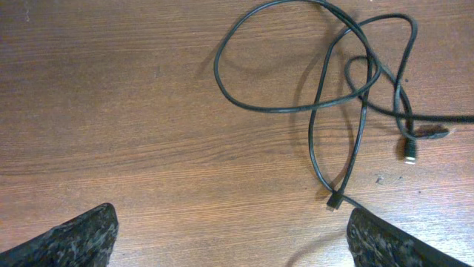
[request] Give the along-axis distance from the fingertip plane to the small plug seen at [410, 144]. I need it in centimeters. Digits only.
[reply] 22.5
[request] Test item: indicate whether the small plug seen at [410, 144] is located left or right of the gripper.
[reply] right
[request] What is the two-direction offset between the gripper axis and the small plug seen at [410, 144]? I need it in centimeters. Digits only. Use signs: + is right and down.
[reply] (24.4, 8.9)
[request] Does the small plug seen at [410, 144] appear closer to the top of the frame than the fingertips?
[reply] yes
